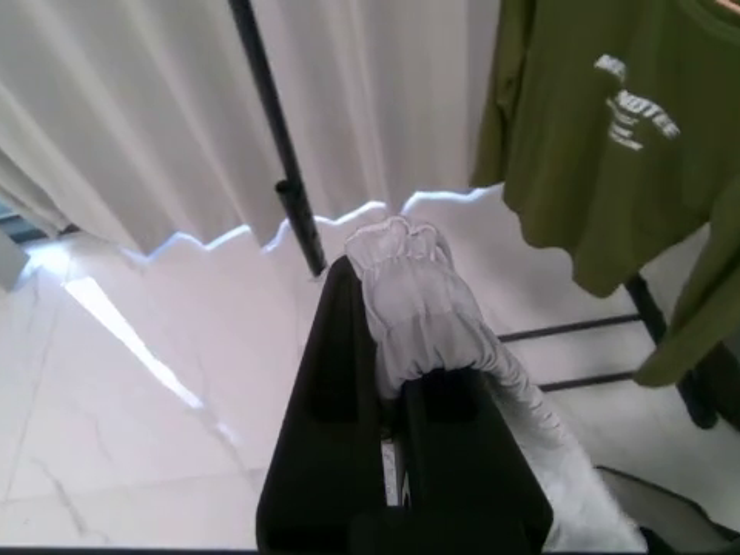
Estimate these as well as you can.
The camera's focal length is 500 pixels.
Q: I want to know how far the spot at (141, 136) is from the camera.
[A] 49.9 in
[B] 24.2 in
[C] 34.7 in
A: [A]
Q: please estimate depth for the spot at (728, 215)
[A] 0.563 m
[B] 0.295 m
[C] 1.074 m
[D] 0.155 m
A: [A]
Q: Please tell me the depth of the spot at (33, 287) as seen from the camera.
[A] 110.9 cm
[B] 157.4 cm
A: [B]
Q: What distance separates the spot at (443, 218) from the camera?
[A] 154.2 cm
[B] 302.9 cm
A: [A]
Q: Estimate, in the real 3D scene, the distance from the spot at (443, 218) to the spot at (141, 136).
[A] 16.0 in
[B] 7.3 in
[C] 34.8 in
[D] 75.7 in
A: [C]
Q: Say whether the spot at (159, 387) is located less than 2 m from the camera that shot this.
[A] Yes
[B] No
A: [A]
